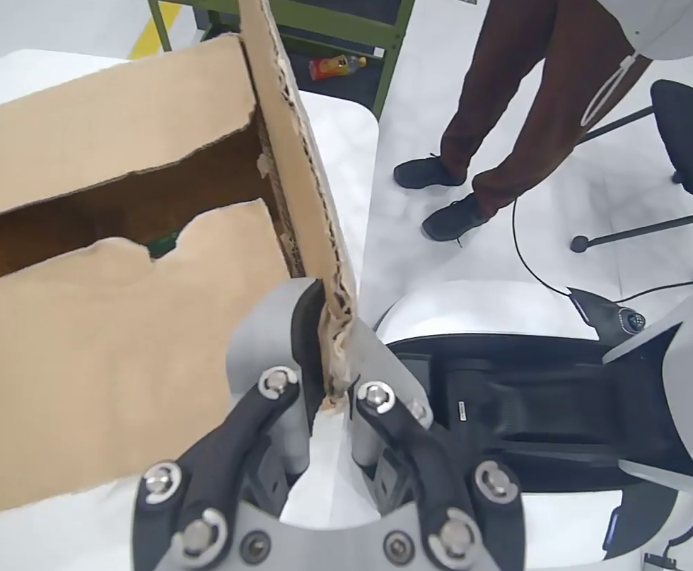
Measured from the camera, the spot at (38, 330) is 0.19 meters away.
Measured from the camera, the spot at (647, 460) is 0.55 meters away.
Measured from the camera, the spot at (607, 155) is 1.50 meters away.
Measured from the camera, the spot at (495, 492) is 0.07 meters away.
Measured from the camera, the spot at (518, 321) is 0.75 meters away.
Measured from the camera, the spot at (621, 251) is 1.29 meters away.
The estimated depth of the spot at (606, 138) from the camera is 1.54 meters.
